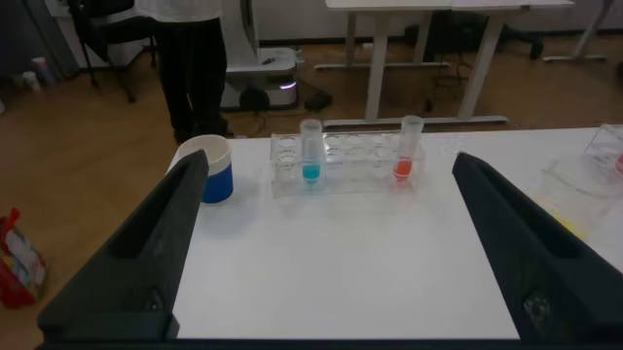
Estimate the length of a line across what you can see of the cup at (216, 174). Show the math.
Actual size: about 10.7 cm
Edges: (197, 136), (228, 197)
Size in pixels = sqrt((228 - 197)^2 + (197 - 136)^2) = 68 px
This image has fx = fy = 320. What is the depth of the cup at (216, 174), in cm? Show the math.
Distance from the camera = focal length * actual size / size in pixels = 320 * 10.7 / 68 = 50.4 cm
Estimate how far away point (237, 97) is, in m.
2.115
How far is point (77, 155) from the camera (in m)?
1.837
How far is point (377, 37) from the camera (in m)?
1.663
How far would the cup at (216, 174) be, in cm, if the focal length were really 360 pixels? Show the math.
Distance from the camera = focal length * actual size / size in pixels = 360 * 10.7 / 68 = 56.6 cm
